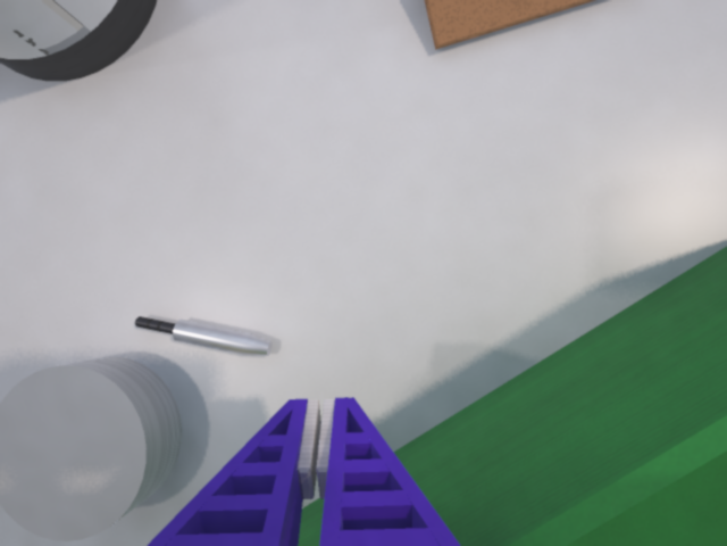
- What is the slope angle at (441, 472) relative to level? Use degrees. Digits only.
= 90
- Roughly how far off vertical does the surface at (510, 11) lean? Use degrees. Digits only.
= 72
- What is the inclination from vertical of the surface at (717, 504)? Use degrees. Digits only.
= 90
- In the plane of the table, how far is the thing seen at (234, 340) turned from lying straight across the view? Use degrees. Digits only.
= 11
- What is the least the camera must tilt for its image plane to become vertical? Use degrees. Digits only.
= 83
